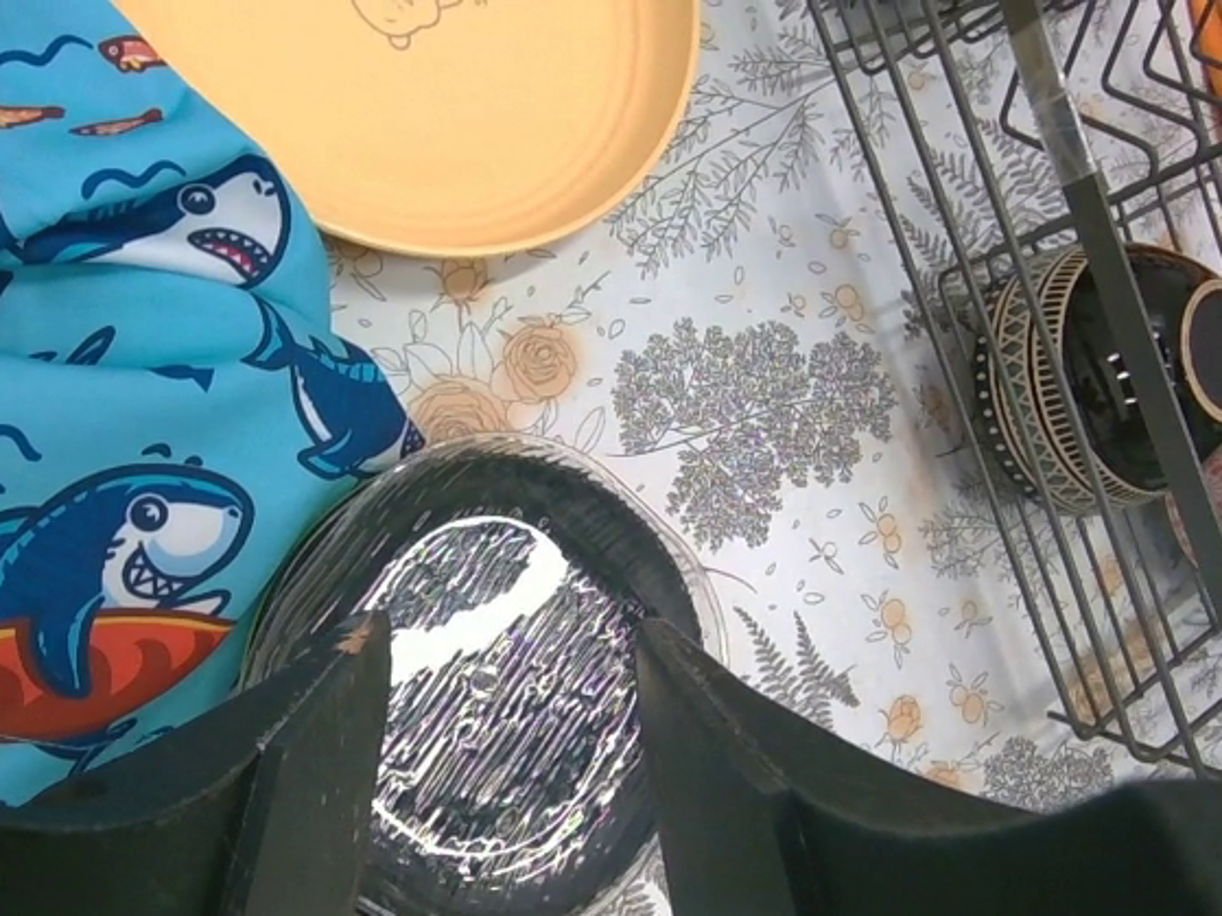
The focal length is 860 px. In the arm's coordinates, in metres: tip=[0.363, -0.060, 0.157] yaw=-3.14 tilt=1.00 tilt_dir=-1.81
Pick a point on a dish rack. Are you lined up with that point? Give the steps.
Dish rack: at (1135, 624)
Where the gripper would land, going straight down: (361, 619)
Offset right in the picture ≈ 0.372 m
Offset up in the picture ≈ -0.002 m
Picture right, in the arm's axes = (cos(yaw), sin(yaw)) = (cos(-3.14), sin(-3.14)) = (-1.000, -0.002)
Picture up, in the arm's axes = (-sin(yaw), cos(yaw)) = (0.002, -1.000)
Move = offset right × picture right + offset up × picture up = 0.372 × (-1.000, -0.002) + (-0.002) × (0.002, -1.000) = (-0.372, 0.001) m
New position = tip + move = (0.363, -0.060) + (-0.372, 0.001) = (-0.009, -0.059) m
Distance to move = √((-0.372)² + 0.001²) = 0.372 m
Lined up (within 0.02 m)? 0.372 ≥ 0.02, so no
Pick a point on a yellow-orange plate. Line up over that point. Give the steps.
Yellow-orange plate: at (431, 125)
Where the gripper would land, going straight down: (361, 619)
Offset right in the picture ≈ 0.017 m
Offset up in the picture ≈ 0.165 m
Picture right, in the arm's axes = (cos(yaw), sin(yaw)) = (cos(-3.14), sin(-3.14)) = (-1.000, -0.002)
Picture up, in the arm's axes = (-sin(yaw), cos(yaw)) = (0.002, -1.000)
Move = offset right × picture right + offset up × picture up = 0.017 × (-1.000, -0.002) + 0.165 × (0.002, -1.000) = (-0.017, -0.165) m
New position = tip + move = (0.363, -0.060) + (-0.017, -0.165) = (0.346, -0.225) m
Distance to move = √((-0.017)² + (-0.165)²) = 0.166 m
Already lined up (within 0.02 m)? 0.166 ≥ 0.02, so no
